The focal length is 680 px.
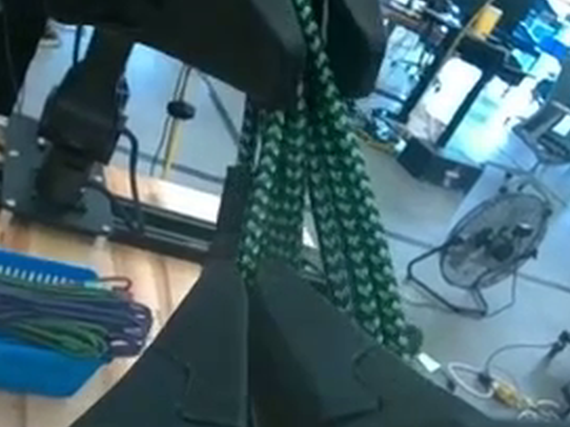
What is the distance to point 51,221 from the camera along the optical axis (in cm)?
70.4

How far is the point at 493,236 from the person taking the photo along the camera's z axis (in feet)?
11.41

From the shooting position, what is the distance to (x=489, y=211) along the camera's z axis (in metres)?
3.53

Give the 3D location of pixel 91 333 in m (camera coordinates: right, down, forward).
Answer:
(-0.145, 0.090, 0.500)

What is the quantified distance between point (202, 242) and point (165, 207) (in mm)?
82

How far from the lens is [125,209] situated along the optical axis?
0.79m

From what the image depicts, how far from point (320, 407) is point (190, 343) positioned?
0.052 ft

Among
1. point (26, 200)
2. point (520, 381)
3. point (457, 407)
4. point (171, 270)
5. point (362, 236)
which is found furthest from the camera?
point (520, 381)

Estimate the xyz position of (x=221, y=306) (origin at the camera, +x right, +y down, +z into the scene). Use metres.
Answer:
(-0.008, 0.012, 0.086)

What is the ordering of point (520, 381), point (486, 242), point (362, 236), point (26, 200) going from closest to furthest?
point (362, 236), point (26, 200), point (520, 381), point (486, 242)

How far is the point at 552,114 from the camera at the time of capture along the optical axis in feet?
17.57

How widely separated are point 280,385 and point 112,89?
61.6cm

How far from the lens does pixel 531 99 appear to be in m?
5.33

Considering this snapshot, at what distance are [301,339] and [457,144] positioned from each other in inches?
206.85

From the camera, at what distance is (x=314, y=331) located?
82mm

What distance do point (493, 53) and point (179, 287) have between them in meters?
4.94

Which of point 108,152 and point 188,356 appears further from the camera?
point 108,152

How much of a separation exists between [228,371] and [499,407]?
2941 millimetres

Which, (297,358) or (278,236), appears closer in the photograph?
(297,358)

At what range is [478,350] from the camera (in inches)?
123.17

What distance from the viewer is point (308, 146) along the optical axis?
11.9 cm

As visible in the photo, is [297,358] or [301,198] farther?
[301,198]

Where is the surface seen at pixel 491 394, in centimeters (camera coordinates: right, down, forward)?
(78.4, 70.0, 285.3)
